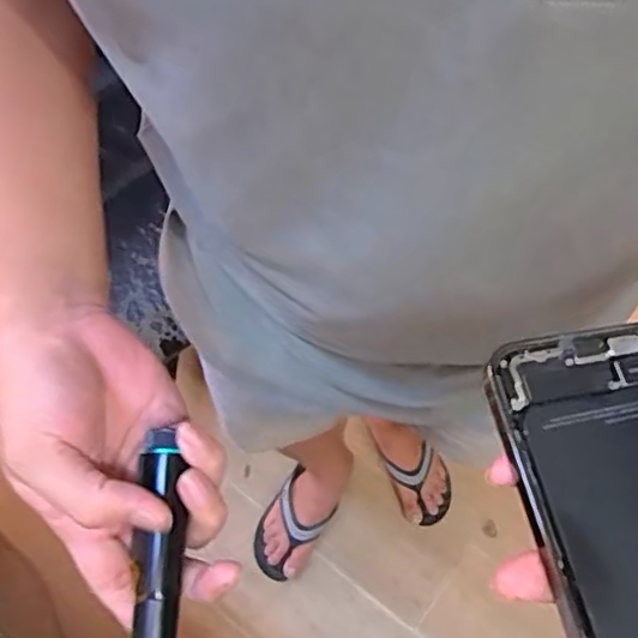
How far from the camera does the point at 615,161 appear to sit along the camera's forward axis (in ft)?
0.800

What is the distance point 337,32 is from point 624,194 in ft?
0.392

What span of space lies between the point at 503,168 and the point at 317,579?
1.147m

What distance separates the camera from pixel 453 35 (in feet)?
0.688

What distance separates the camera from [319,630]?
4.089ft

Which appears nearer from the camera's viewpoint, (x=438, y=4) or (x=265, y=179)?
(x=438, y=4)

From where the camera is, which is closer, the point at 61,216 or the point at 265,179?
the point at 265,179

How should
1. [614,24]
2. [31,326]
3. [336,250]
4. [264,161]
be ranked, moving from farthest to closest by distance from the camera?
[31,326] > [336,250] > [264,161] > [614,24]

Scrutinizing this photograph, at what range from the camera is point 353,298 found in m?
0.355

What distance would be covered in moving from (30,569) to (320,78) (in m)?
1.255

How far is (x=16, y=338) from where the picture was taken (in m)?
0.353

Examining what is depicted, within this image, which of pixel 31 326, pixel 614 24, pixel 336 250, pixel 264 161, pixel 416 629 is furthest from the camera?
pixel 416 629

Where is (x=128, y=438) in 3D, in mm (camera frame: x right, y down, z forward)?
(-95, 61, 372)

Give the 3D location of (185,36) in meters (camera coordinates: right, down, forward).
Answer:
(-0.042, -0.089, 0.239)

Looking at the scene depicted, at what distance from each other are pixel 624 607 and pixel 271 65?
19.6cm

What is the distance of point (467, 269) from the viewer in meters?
0.313

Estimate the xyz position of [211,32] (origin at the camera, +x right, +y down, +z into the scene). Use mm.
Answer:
(-32, -87, 231)

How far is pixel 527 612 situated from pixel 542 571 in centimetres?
118.5

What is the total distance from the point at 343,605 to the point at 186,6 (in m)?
1.209

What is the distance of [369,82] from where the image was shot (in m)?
0.232

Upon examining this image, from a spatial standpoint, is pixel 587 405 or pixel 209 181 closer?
pixel 587 405

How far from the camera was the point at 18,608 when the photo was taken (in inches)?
48.18

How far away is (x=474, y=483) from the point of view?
4.649 feet
